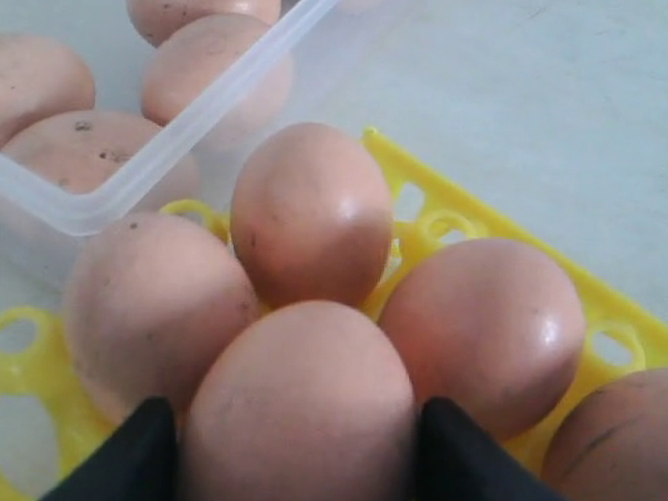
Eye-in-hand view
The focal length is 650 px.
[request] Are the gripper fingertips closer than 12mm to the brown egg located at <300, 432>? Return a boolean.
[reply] false
